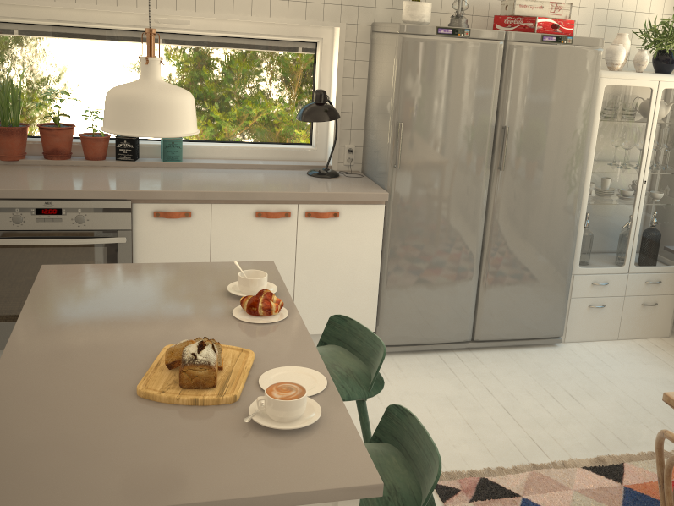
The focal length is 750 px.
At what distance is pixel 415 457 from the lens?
190 cm

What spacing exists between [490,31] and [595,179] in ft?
3.55

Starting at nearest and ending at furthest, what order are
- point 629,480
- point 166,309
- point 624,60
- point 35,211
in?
point 166,309, point 629,480, point 35,211, point 624,60

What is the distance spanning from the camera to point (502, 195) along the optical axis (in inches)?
157

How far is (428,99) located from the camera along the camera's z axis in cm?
373

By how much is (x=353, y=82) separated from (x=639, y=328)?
2.28 meters

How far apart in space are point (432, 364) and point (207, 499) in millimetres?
2765

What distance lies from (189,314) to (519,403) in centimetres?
203

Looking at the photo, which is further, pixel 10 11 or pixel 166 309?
pixel 10 11

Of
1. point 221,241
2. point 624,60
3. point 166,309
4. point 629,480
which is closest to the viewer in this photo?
point 166,309

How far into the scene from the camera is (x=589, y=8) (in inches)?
171

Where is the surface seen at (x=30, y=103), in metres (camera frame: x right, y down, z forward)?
(-1.55, -0.76, 3.83)

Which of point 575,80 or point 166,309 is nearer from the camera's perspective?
point 166,309

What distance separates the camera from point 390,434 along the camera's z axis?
79.8 inches

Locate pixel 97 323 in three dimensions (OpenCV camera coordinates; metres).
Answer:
(-0.67, 0.20, 2.14)

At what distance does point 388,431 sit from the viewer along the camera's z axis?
203 cm

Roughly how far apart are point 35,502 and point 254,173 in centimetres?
279

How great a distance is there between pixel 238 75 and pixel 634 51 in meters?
2.40

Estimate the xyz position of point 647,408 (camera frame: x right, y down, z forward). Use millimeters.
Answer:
(1537, 768, 3690)

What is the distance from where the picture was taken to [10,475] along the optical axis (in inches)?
56.7

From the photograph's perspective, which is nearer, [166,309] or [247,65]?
[166,309]

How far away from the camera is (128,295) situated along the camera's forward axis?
237 cm

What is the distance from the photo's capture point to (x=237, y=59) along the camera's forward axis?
13.6 feet
